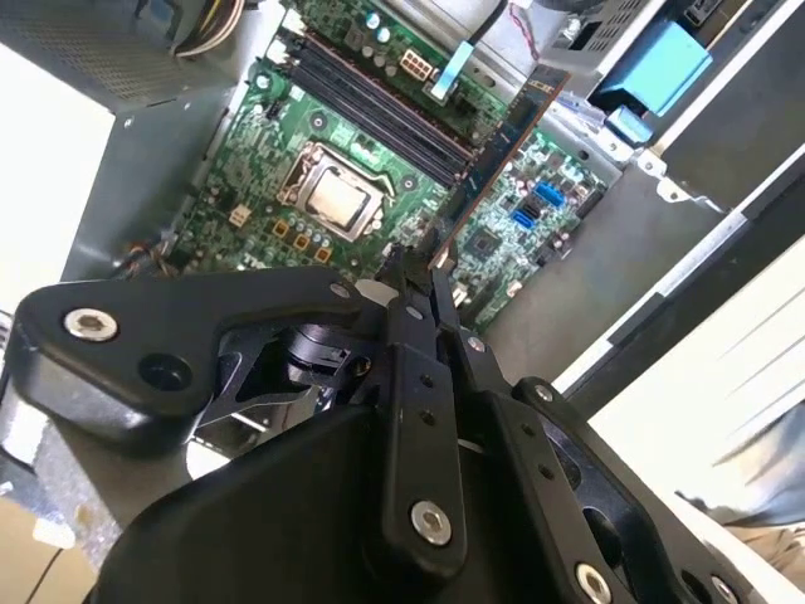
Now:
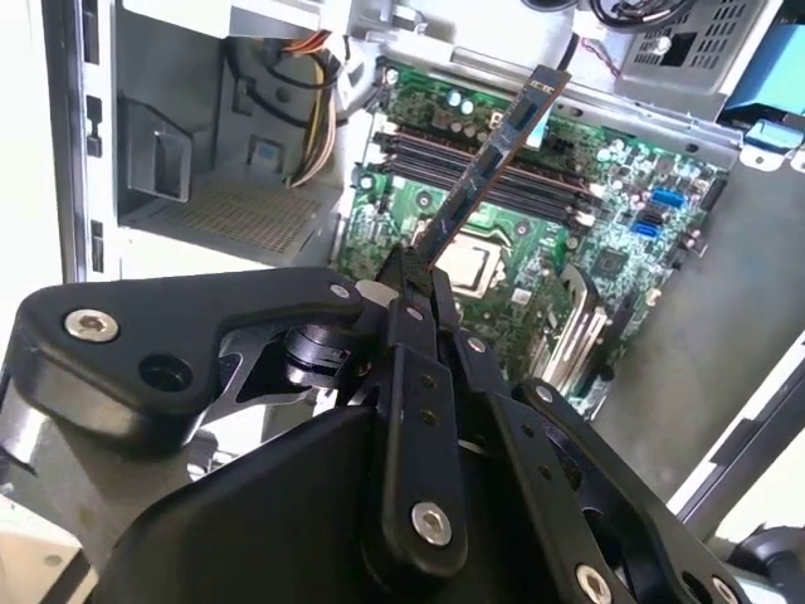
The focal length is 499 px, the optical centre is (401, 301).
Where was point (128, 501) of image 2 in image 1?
on the gripper
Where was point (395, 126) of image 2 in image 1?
[303, 26]
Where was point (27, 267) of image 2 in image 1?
out of view
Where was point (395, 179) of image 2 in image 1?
[294, 88]
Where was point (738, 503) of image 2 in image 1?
hidden
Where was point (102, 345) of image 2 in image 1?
on the gripper
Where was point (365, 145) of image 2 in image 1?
[270, 39]
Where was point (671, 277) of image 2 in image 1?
[534, 274]
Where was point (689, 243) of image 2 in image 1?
[557, 244]
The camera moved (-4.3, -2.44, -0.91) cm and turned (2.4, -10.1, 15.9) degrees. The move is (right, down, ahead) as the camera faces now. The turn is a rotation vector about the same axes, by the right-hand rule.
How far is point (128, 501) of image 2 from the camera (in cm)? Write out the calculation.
Match in image 1: it moves with the camera, so can't triangulate
Depth by eye: about 6.0 cm
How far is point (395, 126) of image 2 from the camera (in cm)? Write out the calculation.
Match in image 1: (303, 26)
Lens distortion: small
Corrected for the turn = (303, 26) rotated by (-2.4, 10.1, -15.9) degrees = (327, 84)
Shift in x = 327 - 395 = -68 px
Pixels from centre = 327 - 401 = -74 px
Depth = (focal length * move right - pixels from centre * move ahead) / shift = (499 * (-4.3) - (-74) * (-0.91)) / (-68) = (-2145.7 - 67.34) / (-68) = -2213.04 / (-68) = 32.5 cm
